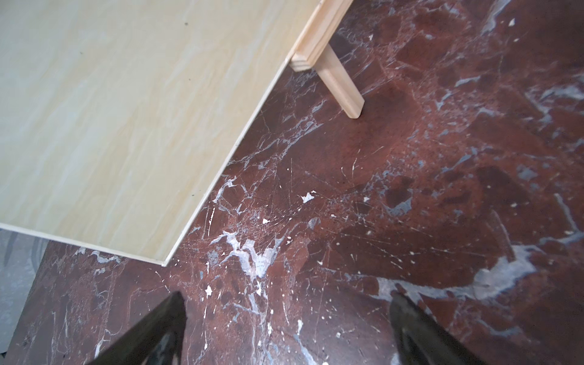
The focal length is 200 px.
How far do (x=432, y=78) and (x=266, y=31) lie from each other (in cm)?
14.1

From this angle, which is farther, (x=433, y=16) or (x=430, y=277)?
(x=433, y=16)

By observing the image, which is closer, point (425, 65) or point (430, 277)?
point (430, 277)

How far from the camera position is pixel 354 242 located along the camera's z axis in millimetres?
162

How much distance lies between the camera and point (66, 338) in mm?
342

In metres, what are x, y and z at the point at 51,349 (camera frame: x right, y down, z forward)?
(-0.408, 0.270, 0.357)

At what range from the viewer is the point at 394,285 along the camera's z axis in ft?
0.466

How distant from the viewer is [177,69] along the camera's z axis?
0.110 m

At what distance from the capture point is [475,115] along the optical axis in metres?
0.147

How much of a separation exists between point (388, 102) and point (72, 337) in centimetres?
55.4

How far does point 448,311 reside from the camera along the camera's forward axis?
0.411ft

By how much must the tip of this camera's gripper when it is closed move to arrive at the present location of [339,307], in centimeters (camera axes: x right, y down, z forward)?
(4.0, 3.6, 5.9)

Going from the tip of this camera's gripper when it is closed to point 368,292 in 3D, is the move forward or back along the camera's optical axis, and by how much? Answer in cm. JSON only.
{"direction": "forward", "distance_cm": 5.3}

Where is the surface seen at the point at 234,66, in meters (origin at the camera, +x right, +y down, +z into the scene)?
(-0.030, -0.064, 0.120)

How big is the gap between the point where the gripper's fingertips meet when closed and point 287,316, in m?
0.093

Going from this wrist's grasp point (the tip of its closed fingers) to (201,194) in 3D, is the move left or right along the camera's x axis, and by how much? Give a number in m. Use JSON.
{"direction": "left", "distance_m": 0.055}

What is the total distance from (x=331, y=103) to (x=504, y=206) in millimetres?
152

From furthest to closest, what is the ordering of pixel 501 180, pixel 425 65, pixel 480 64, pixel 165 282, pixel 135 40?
pixel 165 282 → pixel 425 65 → pixel 480 64 → pixel 501 180 → pixel 135 40

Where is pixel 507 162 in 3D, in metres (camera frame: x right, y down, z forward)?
(0.143, -0.013, 0.131)

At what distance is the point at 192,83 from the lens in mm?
115

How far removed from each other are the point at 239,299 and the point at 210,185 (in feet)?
0.403

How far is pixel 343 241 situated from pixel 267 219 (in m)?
0.079

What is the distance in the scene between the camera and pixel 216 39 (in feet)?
0.373

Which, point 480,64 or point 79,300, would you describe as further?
point 79,300

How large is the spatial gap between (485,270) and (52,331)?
635 mm

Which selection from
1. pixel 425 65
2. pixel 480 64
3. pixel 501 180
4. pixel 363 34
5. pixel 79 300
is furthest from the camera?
pixel 79 300

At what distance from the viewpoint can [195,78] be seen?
0.115 meters
